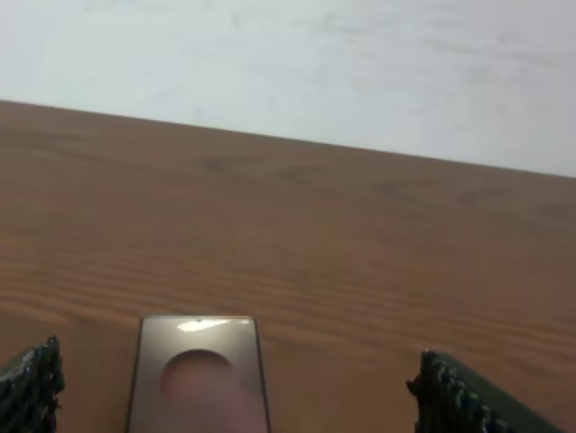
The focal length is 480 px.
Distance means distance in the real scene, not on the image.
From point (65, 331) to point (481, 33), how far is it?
54.2 centimetres

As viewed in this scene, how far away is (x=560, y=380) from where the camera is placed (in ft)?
1.149

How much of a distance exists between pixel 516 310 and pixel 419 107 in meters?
0.298

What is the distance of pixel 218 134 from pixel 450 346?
369 mm

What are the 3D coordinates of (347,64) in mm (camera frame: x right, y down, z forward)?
(70, -182, 579)

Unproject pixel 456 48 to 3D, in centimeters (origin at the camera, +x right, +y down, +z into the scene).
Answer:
(19.9, -19.9, 58.0)

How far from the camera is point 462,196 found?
570 mm

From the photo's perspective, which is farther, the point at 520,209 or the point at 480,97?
the point at 480,97

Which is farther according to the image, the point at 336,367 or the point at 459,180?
the point at 459,180

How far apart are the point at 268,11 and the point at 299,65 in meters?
0.073

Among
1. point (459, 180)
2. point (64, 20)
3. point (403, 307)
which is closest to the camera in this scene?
point (403, 307)

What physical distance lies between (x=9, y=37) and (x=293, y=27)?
33.3 centimetres

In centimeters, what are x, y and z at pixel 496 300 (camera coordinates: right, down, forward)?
(17.3, 6.9, 41.6)

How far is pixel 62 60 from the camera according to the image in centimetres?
54.9

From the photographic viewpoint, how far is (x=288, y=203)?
0.485m

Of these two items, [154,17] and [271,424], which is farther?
[154,17]

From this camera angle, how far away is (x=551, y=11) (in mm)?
569

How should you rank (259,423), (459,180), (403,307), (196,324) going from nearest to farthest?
(259,423) < (196,324) < (403,307) < (459,180)

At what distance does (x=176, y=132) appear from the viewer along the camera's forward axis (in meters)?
0.579

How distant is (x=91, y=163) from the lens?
18.90 inches

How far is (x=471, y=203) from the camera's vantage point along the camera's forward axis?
1.833 feet

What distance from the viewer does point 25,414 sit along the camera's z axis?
0.257 ft

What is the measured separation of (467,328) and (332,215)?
16.3cm
